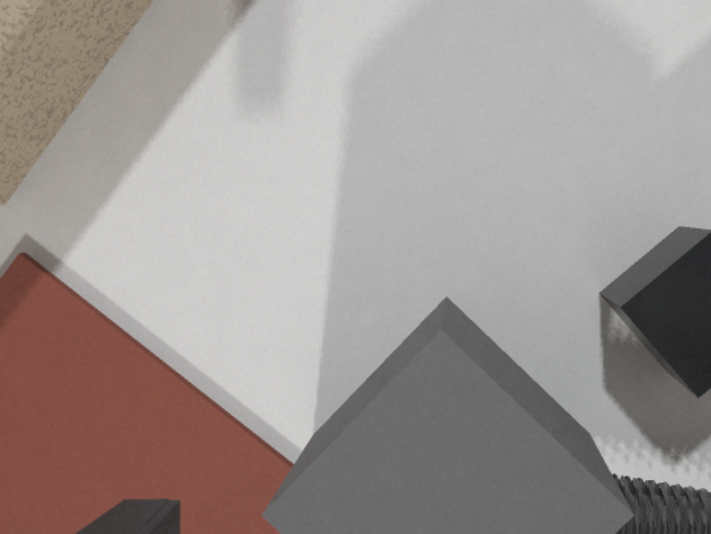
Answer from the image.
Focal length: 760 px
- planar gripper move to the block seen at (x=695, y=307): Right 1.5 inches, up 1.4 inches
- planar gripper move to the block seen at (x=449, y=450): Left 0.3 inches, up 0.5 inches
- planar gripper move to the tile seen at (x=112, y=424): Left 3.2 inches, up 0.2 inches
